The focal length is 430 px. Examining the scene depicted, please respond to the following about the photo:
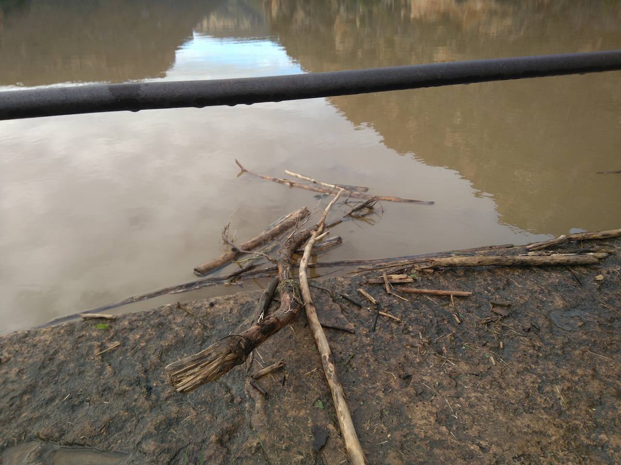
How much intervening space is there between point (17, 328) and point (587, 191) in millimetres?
5904

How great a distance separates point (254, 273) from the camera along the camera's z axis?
12.3 feet

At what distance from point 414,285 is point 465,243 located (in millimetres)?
1462

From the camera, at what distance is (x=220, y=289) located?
3.63 metres

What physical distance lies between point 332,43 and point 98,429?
54.1 ft

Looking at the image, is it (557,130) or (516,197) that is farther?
(557,130)

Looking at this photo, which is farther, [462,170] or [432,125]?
[432,125]

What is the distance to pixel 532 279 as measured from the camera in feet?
10.1

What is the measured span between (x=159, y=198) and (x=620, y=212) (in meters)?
5.12

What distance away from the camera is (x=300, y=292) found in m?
2.91

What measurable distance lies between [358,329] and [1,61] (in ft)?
52.6

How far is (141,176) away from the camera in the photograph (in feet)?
18.4

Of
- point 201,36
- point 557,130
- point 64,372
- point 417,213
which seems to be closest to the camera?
point 64,372

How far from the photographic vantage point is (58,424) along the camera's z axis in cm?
208

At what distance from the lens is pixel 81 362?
246 centimetres

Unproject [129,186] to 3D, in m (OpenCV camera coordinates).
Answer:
(-2.24, -0.57, 5.38)

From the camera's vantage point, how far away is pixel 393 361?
2389mm

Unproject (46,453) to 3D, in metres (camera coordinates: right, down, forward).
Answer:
(-1.19, 1.00, 1.97)

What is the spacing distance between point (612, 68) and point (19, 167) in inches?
263

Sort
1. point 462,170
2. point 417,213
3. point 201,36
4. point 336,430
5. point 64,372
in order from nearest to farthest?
point 336,430
point 64,372
point 417,213
point 462,170
point 201,36

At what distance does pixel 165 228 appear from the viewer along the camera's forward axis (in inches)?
179

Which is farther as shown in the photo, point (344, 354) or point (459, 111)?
point (459, 111)

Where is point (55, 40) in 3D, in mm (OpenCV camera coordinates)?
(-10601, -8018, 18062)
